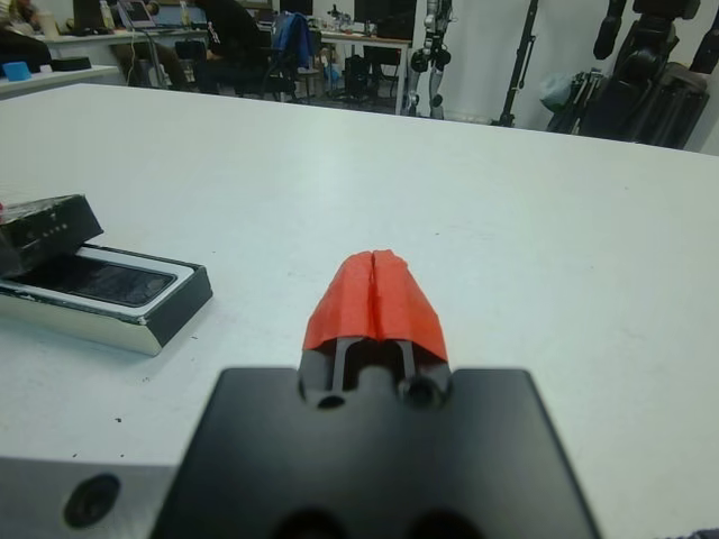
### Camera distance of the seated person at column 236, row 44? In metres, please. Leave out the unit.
1.942

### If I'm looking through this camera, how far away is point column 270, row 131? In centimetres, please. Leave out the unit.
46.2

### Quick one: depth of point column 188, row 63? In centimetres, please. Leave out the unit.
230.9

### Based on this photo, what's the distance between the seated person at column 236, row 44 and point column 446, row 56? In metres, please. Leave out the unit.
1.246

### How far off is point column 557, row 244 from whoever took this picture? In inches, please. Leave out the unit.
10.2

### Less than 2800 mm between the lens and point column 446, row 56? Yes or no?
yes

